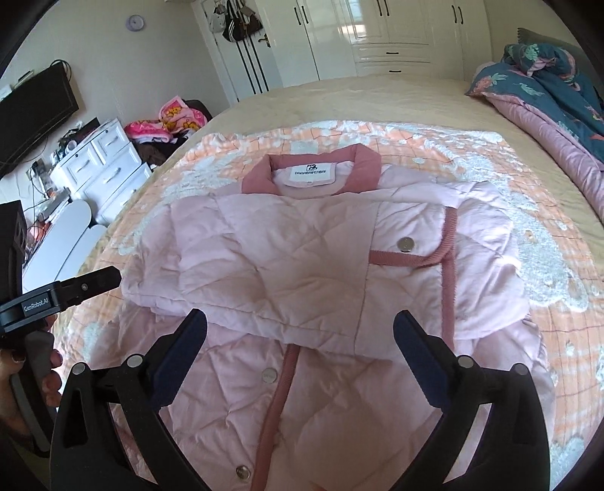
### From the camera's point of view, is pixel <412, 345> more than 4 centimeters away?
yes

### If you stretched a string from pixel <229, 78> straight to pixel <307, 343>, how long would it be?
340.8 centimeters

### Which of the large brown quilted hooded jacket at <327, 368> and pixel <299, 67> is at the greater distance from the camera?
The camera can't see the large brown quilted hooded jacket from here.

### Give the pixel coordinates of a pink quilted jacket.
<302, 272>

